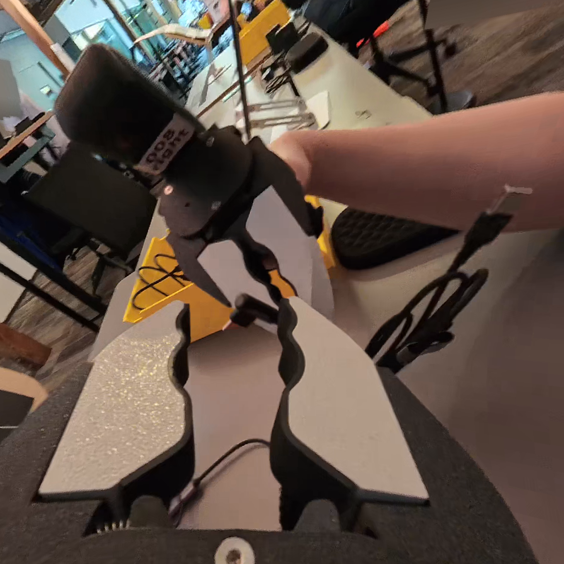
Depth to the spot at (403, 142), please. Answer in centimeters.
about 29.1 cm
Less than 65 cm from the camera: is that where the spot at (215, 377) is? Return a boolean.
true
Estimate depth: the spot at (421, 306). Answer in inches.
about 13.3 in
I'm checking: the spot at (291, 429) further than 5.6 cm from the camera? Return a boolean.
true
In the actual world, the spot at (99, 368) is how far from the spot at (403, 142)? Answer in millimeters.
about 282 mm
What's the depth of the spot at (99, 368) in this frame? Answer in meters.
about 0.082 m
